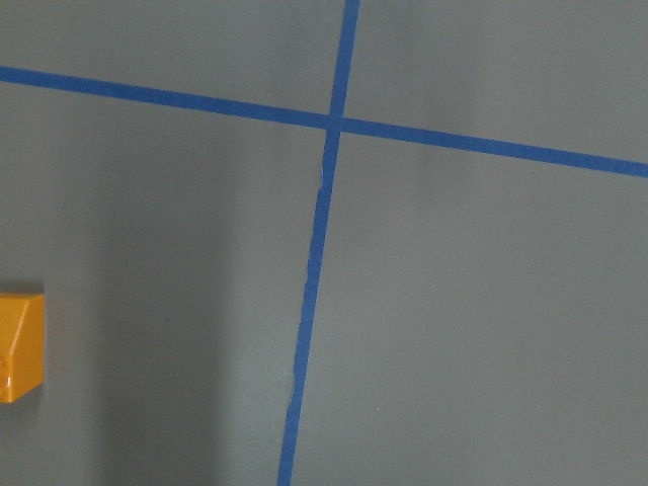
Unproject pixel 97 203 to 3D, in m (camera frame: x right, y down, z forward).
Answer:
(-0.156, -0.026, 0.321)

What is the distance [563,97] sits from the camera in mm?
336

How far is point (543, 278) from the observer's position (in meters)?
0.346

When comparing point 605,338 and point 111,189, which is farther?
point 605,338

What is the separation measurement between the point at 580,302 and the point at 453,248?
106 mm

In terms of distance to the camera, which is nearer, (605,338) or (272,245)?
(272,245)

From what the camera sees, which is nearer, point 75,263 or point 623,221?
point 75,263

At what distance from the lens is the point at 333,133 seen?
32.8 centimetres

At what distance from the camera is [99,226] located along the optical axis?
0.322 meters

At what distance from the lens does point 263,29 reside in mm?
319

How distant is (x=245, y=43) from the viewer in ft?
1.047

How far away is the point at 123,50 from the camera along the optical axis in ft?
1.032

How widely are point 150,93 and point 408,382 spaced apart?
0.898 ft

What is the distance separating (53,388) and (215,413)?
0.115 meters

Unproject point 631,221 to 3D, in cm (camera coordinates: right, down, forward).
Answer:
(22.7, -1.5, 34.6)

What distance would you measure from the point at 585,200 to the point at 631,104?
7.7 cm

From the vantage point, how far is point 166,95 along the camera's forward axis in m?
0.319

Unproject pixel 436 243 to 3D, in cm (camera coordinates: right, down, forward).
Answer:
(8.1, 0.1, 33.8)

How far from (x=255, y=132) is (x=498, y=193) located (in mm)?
179

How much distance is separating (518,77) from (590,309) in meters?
0.179

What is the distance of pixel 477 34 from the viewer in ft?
1.078
